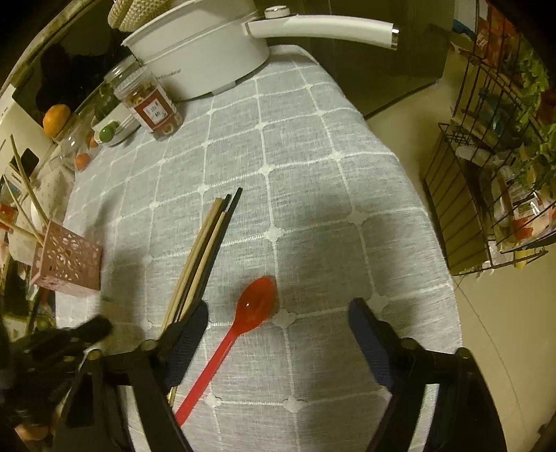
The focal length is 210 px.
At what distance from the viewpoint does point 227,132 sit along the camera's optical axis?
0.774 ft

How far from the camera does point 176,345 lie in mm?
73

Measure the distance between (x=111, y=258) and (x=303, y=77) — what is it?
0.371 m

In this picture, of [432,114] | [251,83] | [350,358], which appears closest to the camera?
[350,358]

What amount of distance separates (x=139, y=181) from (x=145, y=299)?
17.0 cm

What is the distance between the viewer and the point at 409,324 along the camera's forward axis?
131 mm

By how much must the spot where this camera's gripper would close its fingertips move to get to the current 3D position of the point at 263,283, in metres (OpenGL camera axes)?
(-0.014, 0.007, -0.031)

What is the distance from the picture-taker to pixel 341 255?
6.37 inches

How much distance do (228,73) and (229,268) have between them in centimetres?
29.4

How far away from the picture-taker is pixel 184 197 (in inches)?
8.57

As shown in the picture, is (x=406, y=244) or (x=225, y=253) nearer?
(x=406, y=244)

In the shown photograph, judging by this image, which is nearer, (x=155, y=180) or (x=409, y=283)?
(x=409, y=283)

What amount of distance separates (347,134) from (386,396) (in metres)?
0.243

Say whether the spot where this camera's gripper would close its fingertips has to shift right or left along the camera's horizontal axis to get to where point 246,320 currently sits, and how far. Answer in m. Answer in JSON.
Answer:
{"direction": "left", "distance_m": 0.026}

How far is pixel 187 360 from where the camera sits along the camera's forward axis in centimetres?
7.8

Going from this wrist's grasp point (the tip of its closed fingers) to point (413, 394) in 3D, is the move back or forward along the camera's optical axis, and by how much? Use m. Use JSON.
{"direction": "back", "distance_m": 0.084}

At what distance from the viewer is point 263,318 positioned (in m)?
0.152

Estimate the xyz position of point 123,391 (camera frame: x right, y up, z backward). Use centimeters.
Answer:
(-18.3, -17.1, -15.3)

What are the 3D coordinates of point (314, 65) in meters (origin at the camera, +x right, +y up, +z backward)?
(0.056, 0.290, -0.253)

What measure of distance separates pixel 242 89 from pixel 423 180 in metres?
0.513

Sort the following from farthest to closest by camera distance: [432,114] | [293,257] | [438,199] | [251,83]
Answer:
[432,114]
[438,199]
[251,83]
[293,257]

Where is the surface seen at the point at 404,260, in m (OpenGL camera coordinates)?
(0.098, -0.012, -0.148)

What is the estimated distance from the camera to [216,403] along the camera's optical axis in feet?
0.462

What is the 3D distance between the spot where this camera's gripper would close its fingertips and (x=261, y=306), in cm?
2.9

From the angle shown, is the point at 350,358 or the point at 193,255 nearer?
the point at 350,358

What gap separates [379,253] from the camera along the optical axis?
0.508 ft

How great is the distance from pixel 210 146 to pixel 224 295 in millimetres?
180
